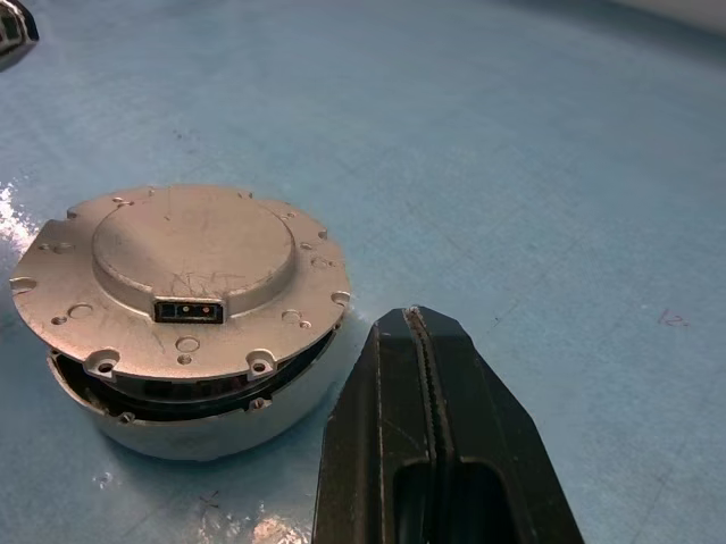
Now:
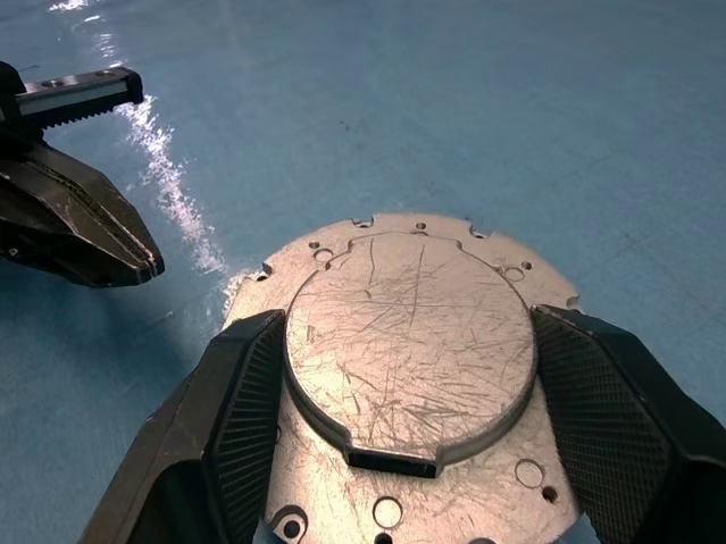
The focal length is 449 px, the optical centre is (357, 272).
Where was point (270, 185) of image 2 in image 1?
[107, 192]
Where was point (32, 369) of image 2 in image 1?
out of view
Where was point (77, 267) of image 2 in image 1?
out of view
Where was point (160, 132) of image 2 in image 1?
out of view
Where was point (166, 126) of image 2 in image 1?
out of view
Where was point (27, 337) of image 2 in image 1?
out of view
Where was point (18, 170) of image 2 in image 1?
out of view
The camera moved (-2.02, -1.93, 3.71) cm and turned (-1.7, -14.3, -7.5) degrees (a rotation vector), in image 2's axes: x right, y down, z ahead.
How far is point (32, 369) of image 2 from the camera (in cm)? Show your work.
Match in image 1: out of view, so can't triangulate
Depth ≈ 14.9 cm
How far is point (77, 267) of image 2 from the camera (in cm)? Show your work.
Match in image 1: out of view, so can't triangulate
Depth ≈ 12.2 cm
